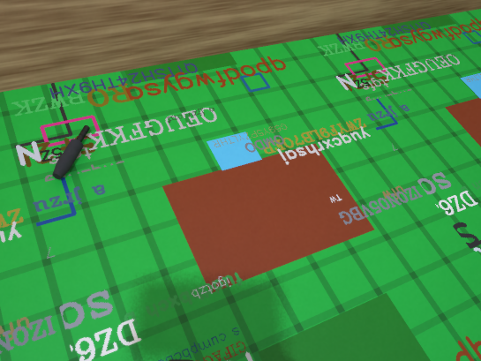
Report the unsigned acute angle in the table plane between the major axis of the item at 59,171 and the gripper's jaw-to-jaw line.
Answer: 76 deg
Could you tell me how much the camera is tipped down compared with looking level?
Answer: 53 deg
